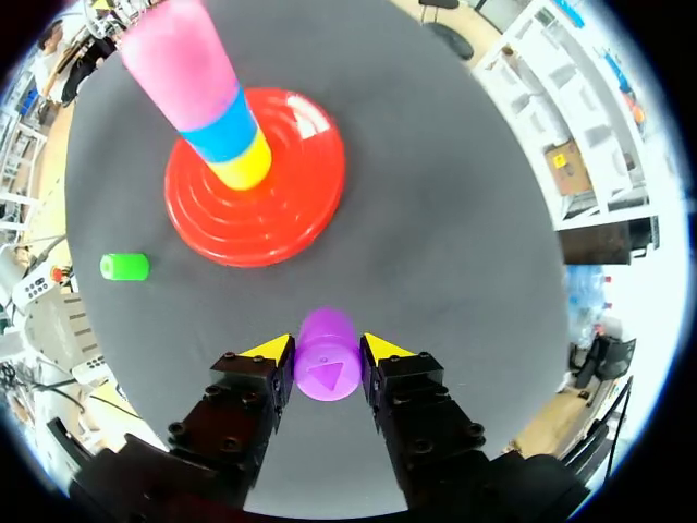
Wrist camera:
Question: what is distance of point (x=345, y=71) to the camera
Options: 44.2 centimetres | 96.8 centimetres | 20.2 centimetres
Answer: 20.2 centimetres

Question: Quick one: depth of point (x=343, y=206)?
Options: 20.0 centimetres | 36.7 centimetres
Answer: 20.0 centimetres

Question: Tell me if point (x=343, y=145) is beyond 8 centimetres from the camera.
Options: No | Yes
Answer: Yes

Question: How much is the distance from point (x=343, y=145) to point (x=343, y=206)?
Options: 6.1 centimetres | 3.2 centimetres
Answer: 6.1 centimetres

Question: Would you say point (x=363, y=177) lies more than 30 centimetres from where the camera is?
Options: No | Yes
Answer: No

